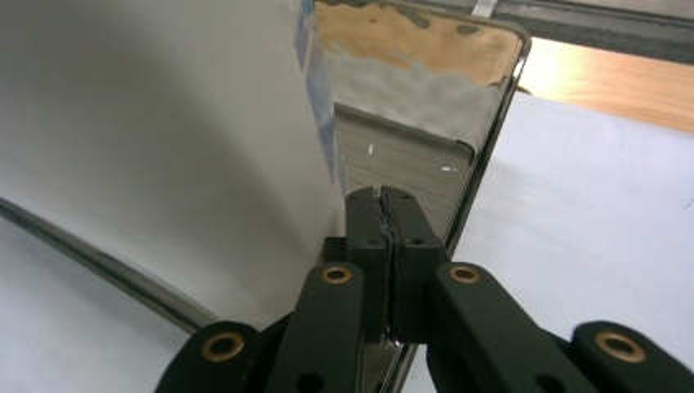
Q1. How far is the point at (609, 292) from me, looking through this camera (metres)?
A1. The point at (609, 292) sits about 0.160 metres away.

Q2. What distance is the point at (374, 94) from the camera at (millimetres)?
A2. The camera is 209 millimetres from the point at (374, 94).

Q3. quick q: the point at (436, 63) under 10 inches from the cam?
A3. Yes.

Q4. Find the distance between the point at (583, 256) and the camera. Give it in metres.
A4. Roughly 0.170 metres from the viewpoint.

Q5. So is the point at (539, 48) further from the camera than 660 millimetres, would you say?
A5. No.

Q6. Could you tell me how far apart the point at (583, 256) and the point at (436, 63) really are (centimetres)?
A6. My estimate is 11.7 centimetres.

